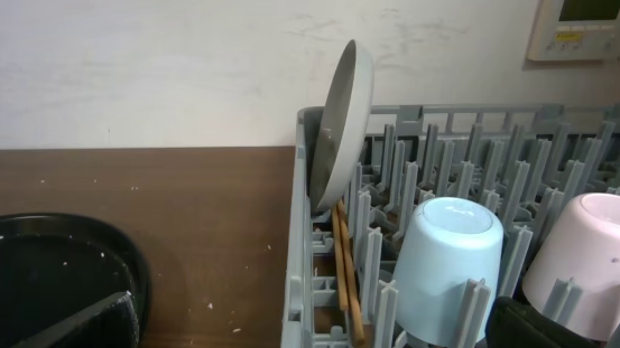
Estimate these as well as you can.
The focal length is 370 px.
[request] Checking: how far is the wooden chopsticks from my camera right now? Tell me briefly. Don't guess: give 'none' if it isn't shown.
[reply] Approximately 31.2 cm.
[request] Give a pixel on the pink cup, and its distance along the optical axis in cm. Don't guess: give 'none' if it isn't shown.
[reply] x=595, y=261, 23.4 cm
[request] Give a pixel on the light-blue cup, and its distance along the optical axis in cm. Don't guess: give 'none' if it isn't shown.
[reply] x=450, y=265, 22.4 cm
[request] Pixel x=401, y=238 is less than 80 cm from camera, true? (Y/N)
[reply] Y
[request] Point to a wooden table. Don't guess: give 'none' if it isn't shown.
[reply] x=197, y=193
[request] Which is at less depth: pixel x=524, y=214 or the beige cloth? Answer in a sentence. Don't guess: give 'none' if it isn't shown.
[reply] none
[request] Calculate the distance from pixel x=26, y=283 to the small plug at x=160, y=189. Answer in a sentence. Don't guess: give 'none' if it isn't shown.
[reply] none
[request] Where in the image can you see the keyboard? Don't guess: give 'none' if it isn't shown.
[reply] none
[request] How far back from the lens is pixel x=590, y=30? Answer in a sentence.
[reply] That's 54.4 cm.
